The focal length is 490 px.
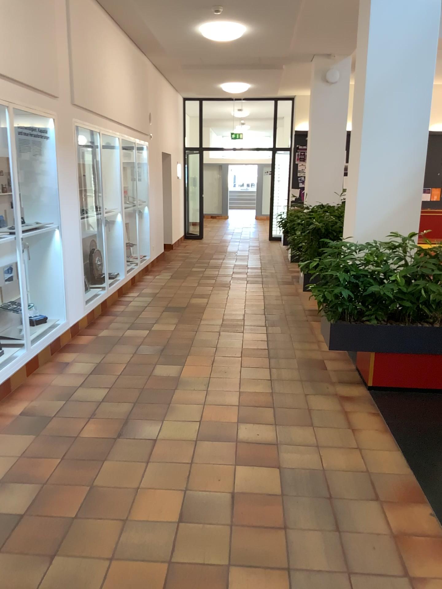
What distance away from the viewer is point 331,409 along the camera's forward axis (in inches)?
137

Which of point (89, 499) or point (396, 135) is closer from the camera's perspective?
point (89, 499)

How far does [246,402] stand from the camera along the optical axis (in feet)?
11.7

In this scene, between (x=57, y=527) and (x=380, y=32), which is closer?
(x=57, y=527)

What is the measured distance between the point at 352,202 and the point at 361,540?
10.1ft

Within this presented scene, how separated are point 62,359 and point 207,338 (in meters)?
1.42

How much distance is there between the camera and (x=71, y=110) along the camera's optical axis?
4.79 meters

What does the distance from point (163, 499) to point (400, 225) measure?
3.23 metres

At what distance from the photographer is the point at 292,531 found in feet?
7.48

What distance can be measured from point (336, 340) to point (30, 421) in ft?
7.47

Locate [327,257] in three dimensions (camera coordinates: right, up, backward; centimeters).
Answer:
(87, 25, -395)

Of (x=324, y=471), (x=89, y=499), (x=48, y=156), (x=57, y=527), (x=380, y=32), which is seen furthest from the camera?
(x=48, y=156)

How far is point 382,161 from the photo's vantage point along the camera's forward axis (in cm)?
439

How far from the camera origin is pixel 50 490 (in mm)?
2553

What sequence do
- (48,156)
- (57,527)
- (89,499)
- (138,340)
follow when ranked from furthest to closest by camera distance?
(138,340)
(48,156)
(89,499)
(57,527)

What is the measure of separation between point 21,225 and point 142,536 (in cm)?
262

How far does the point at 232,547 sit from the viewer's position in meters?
2.18

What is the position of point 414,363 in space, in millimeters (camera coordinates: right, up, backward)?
(1468, -571, -3686)

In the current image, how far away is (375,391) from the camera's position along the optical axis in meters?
3.78

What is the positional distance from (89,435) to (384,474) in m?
1.79

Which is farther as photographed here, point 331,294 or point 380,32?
point 380,32

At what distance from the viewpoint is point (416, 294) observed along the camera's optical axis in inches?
145

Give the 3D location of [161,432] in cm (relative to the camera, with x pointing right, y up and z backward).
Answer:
(-38, -93, -314)
